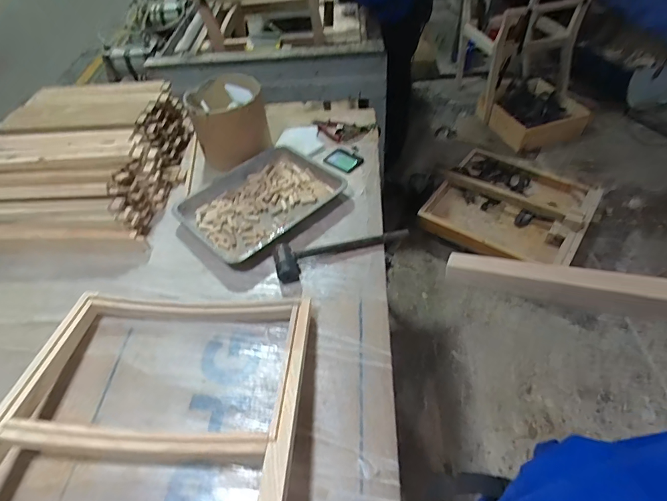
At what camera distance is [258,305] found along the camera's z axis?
2.727 ft

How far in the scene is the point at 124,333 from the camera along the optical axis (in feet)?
2.736

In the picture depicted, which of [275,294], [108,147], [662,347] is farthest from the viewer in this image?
[662,347]

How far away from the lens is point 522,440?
1.331 metres

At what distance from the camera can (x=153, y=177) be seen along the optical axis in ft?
3.420

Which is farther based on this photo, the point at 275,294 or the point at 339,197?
the point at 339,197

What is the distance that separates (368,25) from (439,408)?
4.895 feet

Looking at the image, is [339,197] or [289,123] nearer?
[339,197]

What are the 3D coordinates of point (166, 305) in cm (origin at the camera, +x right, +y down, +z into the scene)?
(-36.5, 11.9, 86.1)

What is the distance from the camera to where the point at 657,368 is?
1455 mm

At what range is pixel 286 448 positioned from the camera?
58.8 centimetres

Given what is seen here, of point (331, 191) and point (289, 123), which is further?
point (289, 123)

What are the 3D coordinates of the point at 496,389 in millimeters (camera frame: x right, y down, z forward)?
(613, 523, 1489)

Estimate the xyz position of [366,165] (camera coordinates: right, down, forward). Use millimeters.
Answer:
(96, -246, 1137)

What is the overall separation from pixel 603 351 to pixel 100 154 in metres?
1.787

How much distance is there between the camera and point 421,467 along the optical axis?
1.305 meters

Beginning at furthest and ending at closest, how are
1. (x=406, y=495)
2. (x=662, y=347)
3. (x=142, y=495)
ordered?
(x=662, y=347)
(x=406, y=495)
(x=142, y=495)

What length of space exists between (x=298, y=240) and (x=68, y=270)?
548 millimetres

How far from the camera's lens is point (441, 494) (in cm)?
125.5

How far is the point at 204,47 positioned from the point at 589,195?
1.810 metres

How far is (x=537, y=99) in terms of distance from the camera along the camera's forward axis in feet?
8.231

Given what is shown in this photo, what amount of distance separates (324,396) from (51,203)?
2.561 feet

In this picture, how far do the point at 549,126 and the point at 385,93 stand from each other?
123.4 centimetres
